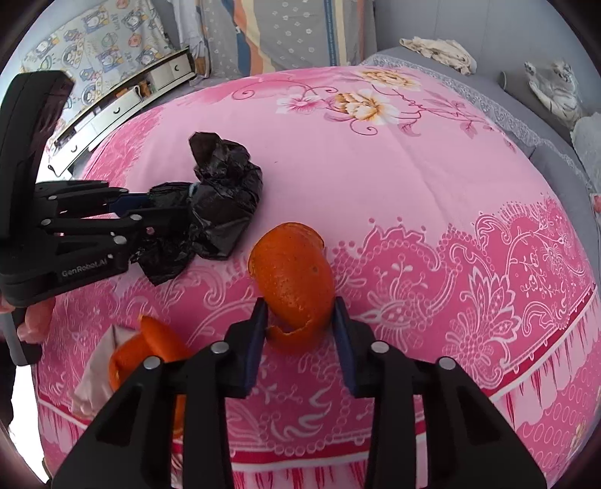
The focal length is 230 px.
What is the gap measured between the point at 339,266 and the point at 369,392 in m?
0.083

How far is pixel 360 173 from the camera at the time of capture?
175 millimetres

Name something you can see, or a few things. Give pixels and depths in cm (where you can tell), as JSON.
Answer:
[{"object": "bag", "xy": [225, 196], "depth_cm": 13.8}, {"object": "large orange peel", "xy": [293, 278], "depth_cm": 10.6}, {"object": "pale tissue", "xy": [94, 376]}, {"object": "pink flowered bedspread", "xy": [413, 187], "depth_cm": 16.5}]

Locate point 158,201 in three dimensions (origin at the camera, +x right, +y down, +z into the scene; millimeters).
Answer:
(-105, -32, 145)

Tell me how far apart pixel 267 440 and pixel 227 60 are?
2.569 m

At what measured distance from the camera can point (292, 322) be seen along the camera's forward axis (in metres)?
0.104

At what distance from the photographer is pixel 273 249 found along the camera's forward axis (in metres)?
0.115

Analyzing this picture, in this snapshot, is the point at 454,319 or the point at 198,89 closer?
the point at 454,319

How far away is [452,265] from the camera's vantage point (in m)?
0.130

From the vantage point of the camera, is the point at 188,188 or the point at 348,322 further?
the point at 188,188

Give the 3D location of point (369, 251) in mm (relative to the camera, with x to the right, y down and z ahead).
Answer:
(43, 4, 141)

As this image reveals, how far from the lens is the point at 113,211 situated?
127mm

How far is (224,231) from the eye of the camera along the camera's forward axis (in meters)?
0.142

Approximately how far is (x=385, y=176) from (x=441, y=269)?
3.41 inches

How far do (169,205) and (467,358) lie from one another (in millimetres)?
221

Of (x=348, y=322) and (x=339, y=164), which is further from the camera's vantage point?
(x=339, y=164)

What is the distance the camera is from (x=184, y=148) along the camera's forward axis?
21.7cm

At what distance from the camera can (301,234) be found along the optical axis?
0.120m
